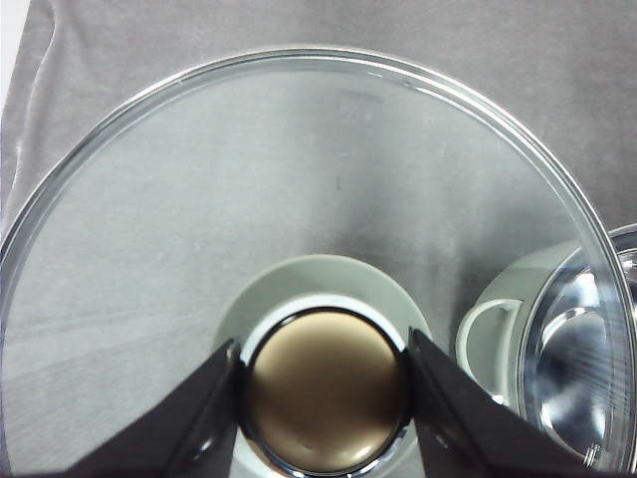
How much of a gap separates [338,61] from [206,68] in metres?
0.050

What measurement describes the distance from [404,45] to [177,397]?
0.513 meters

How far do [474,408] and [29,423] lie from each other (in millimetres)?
464

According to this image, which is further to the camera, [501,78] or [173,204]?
[501,78]

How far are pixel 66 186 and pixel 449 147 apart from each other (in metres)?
0.400

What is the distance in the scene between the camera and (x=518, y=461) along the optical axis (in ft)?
0.214

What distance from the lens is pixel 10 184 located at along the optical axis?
459 millimetres

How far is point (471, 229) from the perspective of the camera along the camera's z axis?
0.467 metres

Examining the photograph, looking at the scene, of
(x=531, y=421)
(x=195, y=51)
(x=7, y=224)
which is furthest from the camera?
(x=195, y=51)

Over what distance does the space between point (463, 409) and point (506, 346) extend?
261 millimetres

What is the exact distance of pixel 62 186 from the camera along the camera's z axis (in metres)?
0.166

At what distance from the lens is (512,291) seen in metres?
0.340

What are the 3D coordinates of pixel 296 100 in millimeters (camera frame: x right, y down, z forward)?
(-39, -152, 498)

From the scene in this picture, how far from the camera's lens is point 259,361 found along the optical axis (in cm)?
10.1

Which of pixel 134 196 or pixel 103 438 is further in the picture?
pixel 134 196

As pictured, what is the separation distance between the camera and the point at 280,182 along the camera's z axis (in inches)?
18.59

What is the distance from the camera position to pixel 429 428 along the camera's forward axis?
0.300 feet

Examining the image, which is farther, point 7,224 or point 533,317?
point 7,224

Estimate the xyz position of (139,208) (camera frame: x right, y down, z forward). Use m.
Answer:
(-0.194, -0.030, 0.459)

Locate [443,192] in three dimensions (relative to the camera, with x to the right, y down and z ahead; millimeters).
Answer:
(118, -48, 476)

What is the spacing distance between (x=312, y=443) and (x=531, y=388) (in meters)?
0.256

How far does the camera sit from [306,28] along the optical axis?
1.700 feet

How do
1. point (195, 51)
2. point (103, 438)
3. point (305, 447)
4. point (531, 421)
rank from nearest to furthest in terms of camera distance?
point (305, 447) → point (531, 421) → point (103, 438) → point (195, 51)
